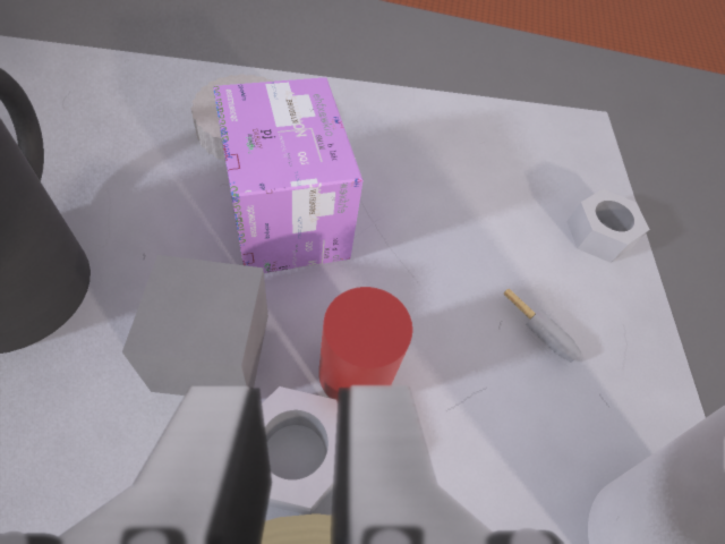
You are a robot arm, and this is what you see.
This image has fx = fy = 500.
> Estimate the distance between the camera and the cylinder at <363, 339>. (Unit: cm) Answer in a sentence.
Relative to the camera, the cylinder at <363, 339> sits at a depth of 17.7cm.
> The box at <289, 172> to the plug at <547, 330>, how far, in cm? Answer in a sentence.
A string stretched from the box at <289, 172> to the plug at <547, 330> would measure 13.5cm.
> Guess how far the plug at <547, 330> is from the lens. (Unit: cm) Answer in a sentence.
The scene depth at the plug at <547, 330> is 23.0cm.
> What's the as-the-crow-flies distance from the nut at <313, 418> to the cube at <198, 325>, in cm? Answer in a sentence.
In the real scene, the nut at <313, 418> and the cube at <198, 325> are separated by 5.5cm, point to point.
> Are the camera and pixel <570, 156> more than 50cm apart? Answer yes or no.
no
> Estimate depth: the box at <289, 172>. (Unit: cm) Answer in a sentence.
The box at <289, 172> has a depth from the camera of 19.9cm.
